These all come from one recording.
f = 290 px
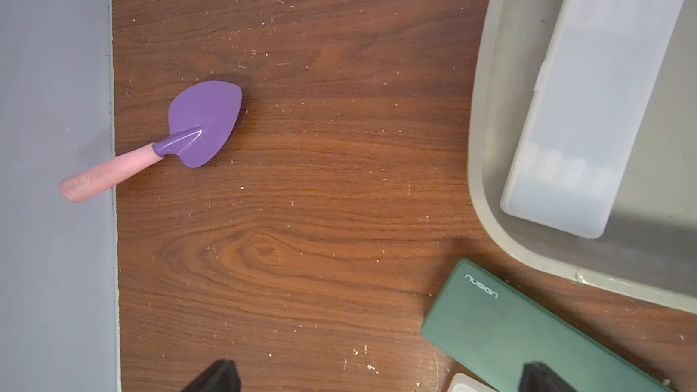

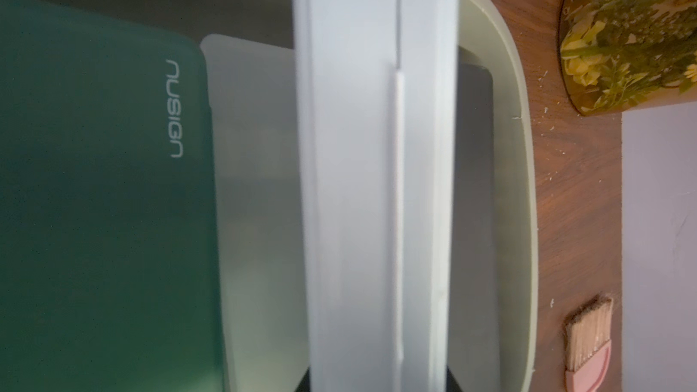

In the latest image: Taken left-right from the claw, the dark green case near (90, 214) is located 8 centimeters left.
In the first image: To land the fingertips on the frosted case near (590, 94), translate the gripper 15 centimeters right, 6 centimeters up and 15 centimeters forward.
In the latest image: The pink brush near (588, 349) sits 43 centimeters from the gripper's fingertips.
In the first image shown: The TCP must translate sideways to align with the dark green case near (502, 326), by 10 centimeters right.
